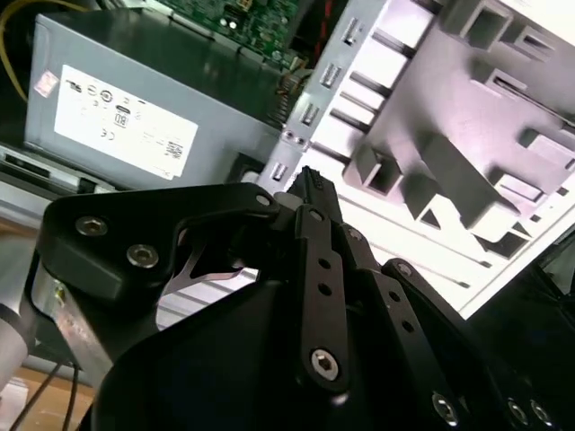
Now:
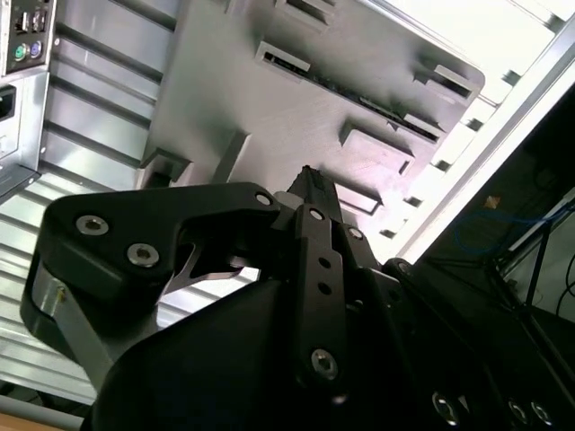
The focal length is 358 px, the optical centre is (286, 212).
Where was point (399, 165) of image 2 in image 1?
[566, 162]
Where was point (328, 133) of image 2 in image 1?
[512, 136]
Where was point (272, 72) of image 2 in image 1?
[482, 89]
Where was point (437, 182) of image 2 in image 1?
out of view
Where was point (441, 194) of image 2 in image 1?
out of view
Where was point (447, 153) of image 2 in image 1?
out of view
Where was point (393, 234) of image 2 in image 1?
[539, 219]
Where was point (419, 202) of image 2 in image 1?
[566, 192]
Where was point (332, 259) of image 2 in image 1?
on the gripper
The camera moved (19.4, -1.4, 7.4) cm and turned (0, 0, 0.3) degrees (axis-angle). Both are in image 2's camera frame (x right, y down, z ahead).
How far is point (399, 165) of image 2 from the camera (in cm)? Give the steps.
In image 1: (566, 162)
Lens distortion: small
Corrected for the turn = (566, 162) rotated by (0, 0, -0.3) degrees = (566, 161)
Disparity in x = 566 - 399 = 167 px
Pixels from centre = 566 - 286 = 280 px
Depth = (focal length × move right - pixels from centre × move ahead) / disparity = (358 × 19.4 - 280 × 7.4) / 167 = (6945.2 - 2072) / 167 = 4873.2 / 167 = 29.2 cm
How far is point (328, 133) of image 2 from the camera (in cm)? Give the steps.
In image 1: (512, 136)
Lens distortion: small
Corrected for the turn = (512, 136) rotated by (0, 0, -0.3) degrees = (512, 135)
Disparity in x = 512 - 328 = 184 px
Pixels from centre = 512 - 286 = 226 px
Depth = (focal length × move right - pixels from centre × move ahead) / disparity = (358 × 19.4 - 226 × 7.4) / 184 = (6945.2 - 1672.4) / 184 = 5272.8 / 184 = 28.7 cm
